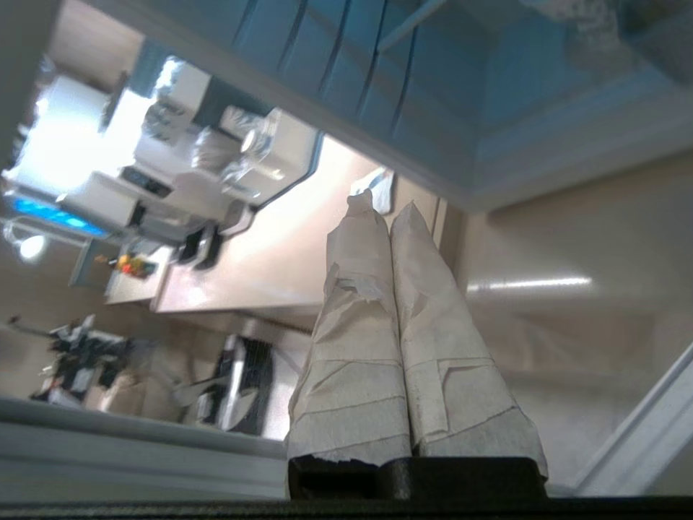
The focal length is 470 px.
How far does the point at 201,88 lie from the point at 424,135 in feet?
2.220

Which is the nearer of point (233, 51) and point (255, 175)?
point (233, 51)

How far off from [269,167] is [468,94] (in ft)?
1.991

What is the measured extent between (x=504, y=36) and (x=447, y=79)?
9.5 centimetres

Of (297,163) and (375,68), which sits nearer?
(375,68)

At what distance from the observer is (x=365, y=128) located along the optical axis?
44.6 centimetres

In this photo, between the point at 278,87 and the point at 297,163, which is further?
the point at 297,163

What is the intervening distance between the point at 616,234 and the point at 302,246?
65.7cm

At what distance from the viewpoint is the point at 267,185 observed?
3.669 feet

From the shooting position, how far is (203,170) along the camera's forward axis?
1.216m

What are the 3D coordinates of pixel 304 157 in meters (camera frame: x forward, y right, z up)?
(1.038, -0.094, 0.226)

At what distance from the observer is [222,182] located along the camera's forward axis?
122.2cm

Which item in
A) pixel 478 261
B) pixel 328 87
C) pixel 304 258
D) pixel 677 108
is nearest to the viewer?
pixel 677 108

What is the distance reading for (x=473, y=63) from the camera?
53.2cm

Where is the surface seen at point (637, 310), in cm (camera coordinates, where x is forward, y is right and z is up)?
(38.1, 23.7, -4.1)

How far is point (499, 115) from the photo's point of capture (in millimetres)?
502

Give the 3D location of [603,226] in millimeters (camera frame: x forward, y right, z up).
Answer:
(418, 229, 30)

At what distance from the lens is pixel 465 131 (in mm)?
514

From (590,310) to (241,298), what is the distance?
0.927 m

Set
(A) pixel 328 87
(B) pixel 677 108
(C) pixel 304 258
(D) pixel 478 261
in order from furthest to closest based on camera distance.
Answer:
(C) pixel 304 258 > (D) pixel 478 261 > (A) pixel 328 87 > (B) pixel 677 108

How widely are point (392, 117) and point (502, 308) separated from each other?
227mm

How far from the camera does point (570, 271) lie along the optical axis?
1.424 ft

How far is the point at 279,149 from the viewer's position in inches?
39.75
